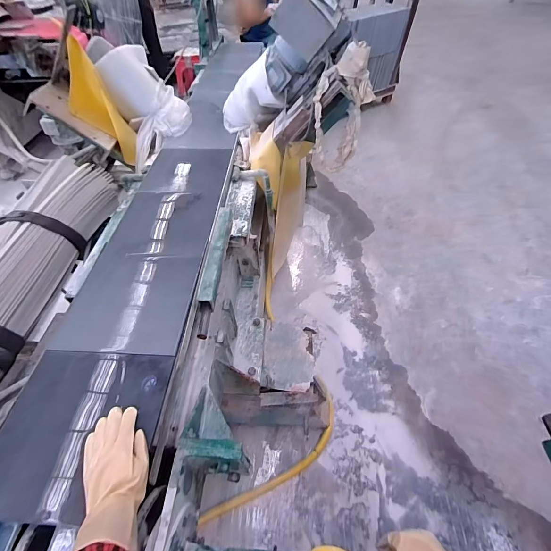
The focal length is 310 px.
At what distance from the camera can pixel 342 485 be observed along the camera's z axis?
3.732ft

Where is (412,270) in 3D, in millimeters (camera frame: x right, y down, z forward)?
(776, -28, 1756)

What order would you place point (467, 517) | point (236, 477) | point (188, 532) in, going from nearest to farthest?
point (188, 532) < point (236, 477) < point (467, 517)

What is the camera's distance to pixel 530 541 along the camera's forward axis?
102.2 cm

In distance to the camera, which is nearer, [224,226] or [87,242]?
[224,226]

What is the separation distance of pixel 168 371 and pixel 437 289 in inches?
58.91

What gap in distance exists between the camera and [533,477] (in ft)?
3.792

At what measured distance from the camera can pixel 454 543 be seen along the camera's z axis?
3.383 feet

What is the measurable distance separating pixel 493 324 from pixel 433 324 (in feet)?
1.016

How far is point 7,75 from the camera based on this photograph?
1.875 m

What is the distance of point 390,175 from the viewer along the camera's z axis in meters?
2.297

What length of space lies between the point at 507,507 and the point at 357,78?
156.8 cm

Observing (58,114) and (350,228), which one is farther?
(350,228)

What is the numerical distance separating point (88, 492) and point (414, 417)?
1220mm

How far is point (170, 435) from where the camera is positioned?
715 millimetres

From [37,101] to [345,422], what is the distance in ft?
5.488

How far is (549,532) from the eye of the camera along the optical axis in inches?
41.24

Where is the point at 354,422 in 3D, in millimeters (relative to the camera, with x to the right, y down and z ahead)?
(325, 606, 1275)

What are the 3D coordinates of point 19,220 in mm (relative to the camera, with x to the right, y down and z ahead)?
(-789, -169, 957)

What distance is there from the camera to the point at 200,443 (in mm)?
614

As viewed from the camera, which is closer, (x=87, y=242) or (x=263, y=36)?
(x=87, y=242)

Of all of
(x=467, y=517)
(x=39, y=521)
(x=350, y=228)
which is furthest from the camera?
(x=350, y=228)

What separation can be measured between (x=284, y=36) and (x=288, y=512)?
156.8cm
